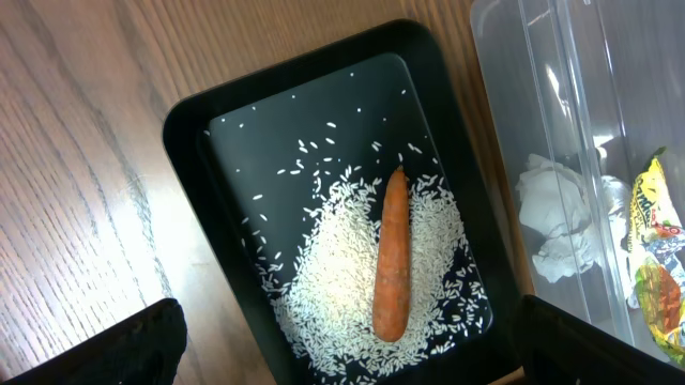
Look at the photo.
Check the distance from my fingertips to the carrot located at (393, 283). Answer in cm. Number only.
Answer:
17
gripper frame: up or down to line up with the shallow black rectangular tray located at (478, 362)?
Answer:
down
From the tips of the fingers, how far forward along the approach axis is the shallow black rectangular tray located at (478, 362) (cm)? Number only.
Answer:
13
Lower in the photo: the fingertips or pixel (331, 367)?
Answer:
pixel (331, 367)
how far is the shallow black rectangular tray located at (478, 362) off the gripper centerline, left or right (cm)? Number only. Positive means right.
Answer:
11
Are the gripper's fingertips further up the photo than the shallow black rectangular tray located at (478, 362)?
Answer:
yes
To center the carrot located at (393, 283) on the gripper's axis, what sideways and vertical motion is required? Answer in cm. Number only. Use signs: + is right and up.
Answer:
4, -10
